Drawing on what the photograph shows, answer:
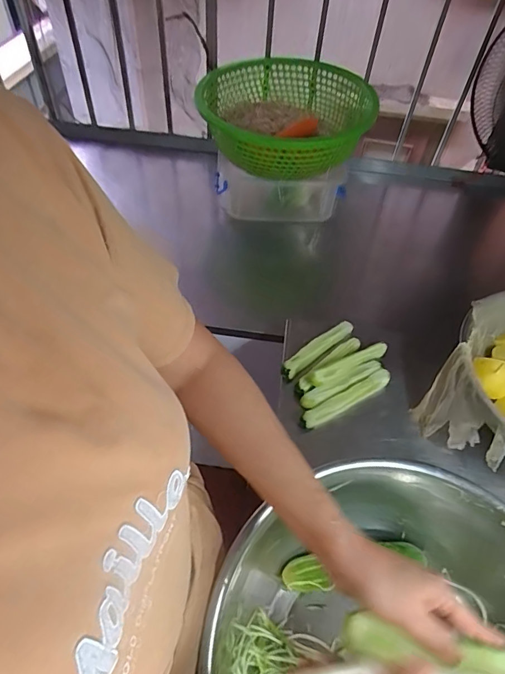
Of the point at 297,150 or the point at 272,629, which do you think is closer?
the point at 272,629

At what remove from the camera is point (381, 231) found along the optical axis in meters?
1.071

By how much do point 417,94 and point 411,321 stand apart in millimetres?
1642

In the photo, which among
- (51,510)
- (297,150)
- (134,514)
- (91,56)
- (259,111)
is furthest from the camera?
(91,56)

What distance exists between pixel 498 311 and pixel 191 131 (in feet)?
3.325

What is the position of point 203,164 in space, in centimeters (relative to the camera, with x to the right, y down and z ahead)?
(-15.6, -54.3, 133.9)

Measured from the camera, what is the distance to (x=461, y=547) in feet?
1.624

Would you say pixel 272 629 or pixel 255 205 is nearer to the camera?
pixel 272 629

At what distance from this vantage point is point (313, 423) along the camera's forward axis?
0.674 metres

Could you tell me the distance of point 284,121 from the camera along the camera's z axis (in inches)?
39.59

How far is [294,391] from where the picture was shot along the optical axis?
717 millimetres

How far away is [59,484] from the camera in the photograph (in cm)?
19.2

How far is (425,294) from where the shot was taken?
1.001 meters

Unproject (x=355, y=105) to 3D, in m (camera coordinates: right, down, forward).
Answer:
(0.267, -0.596, 1.095)

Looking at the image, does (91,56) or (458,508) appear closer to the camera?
(458,508)

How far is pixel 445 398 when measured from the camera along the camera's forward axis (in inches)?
25.92

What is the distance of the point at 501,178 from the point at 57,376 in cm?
133.7

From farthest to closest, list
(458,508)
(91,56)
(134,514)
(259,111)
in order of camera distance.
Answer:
(91,56)
(259,111)
(458,508)
(134,514)

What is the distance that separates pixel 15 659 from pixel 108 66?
138.9cm

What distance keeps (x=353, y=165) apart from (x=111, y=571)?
128.2 cm

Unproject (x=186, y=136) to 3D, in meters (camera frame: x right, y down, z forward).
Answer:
(-0.204, -0.617, 1.310)

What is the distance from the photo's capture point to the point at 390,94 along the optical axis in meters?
2.327

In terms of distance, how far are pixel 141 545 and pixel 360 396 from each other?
0.537m
